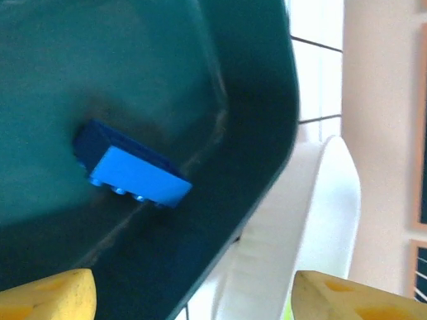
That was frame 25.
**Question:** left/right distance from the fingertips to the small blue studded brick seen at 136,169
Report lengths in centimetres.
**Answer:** 2.8cm to the left

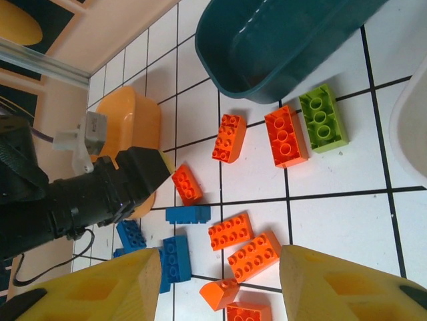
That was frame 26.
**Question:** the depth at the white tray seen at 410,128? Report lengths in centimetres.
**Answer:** 20.2cm

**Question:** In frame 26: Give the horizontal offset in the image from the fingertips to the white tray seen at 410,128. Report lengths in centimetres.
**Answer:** 15.1cm to the right

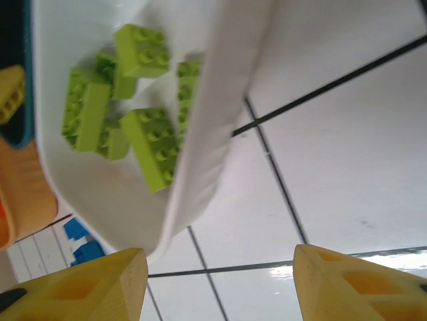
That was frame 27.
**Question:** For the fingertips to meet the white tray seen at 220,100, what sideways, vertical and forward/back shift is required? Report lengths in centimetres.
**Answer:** 0.2cm to the right; 3.9cm up; 7.7cm forward

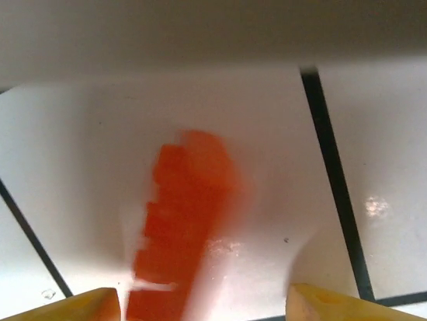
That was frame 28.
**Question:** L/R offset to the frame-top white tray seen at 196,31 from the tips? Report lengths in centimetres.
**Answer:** 0.2cm to the left

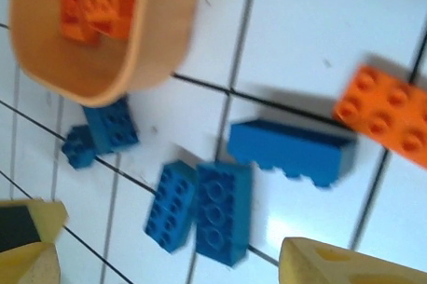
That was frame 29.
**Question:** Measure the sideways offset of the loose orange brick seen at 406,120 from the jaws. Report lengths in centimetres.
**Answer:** 11.6cm to the right

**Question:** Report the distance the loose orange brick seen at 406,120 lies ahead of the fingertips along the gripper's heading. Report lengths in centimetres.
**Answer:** 9.0cm

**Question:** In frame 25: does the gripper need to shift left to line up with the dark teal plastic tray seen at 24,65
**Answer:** yes

